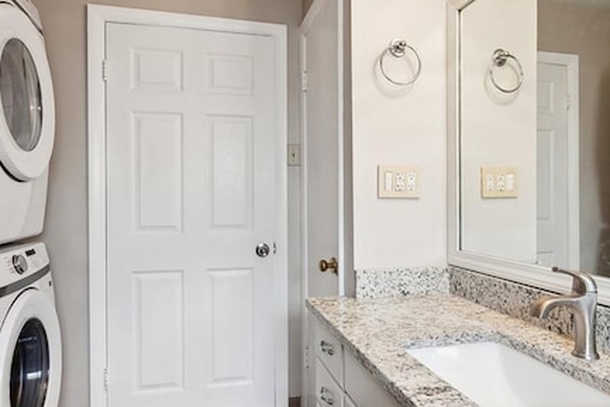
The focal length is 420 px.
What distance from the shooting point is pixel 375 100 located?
1.51 m

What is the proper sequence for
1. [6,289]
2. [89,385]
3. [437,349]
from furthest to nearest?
[89,385] → [6,289] → [437,349]

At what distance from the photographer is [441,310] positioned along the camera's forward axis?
1.32m

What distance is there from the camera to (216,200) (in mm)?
2176

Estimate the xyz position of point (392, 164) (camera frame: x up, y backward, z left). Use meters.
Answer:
(0.15, -1.53, -0.33)

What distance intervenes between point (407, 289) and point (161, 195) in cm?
129

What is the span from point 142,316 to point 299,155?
1.12 m

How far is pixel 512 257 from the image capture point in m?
1.34

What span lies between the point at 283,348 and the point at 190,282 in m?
0.60

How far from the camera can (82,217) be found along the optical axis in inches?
80.8

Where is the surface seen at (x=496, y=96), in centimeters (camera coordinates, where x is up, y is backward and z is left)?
(37, -142, -67)

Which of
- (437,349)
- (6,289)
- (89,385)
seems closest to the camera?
(437,349)

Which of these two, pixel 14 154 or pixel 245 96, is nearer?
pixel 14 154

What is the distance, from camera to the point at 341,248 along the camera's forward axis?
1585 mm

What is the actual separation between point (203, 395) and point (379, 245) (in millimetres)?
1305

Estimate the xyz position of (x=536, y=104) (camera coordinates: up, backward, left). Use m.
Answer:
(0.31, -1.25, -0.72)

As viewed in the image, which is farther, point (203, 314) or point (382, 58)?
point (203, 314)

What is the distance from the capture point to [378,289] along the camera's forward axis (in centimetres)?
150

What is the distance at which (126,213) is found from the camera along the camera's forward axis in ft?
6.84

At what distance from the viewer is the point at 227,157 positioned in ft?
7.16

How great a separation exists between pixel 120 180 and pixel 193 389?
1.10 meters

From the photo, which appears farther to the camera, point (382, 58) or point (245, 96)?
point (245, 96)

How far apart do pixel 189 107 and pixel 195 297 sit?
3.14 ft
